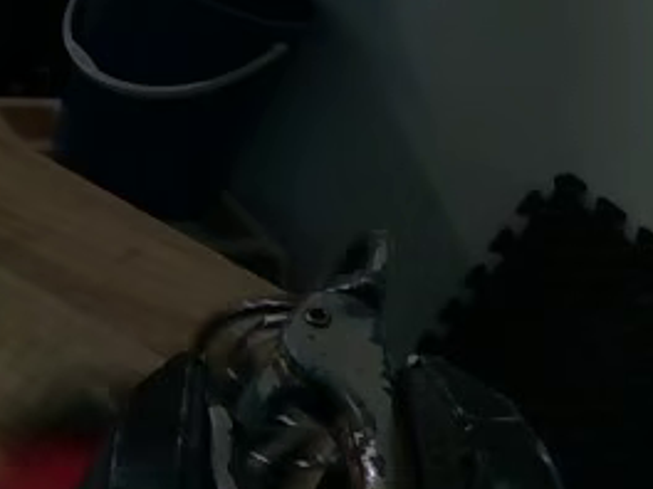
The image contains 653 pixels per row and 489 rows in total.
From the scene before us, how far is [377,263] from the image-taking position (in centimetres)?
12.6

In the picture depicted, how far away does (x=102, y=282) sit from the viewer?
0.37m

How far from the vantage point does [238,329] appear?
0.386 ft

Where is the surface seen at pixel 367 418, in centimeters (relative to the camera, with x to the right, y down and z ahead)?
(0.4, 1.7, 9.9)

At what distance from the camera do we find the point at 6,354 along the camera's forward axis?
31.2cm

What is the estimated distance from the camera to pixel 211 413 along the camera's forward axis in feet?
0.32

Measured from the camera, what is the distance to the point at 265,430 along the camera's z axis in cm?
10.1

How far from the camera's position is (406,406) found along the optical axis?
0.10m

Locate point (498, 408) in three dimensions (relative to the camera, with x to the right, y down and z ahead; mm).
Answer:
(15, 15, 91)

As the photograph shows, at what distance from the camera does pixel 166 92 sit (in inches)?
42.24

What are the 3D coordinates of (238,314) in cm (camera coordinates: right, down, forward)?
(-1.1, 0.9, 12.4)

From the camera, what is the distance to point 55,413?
0.30 meters
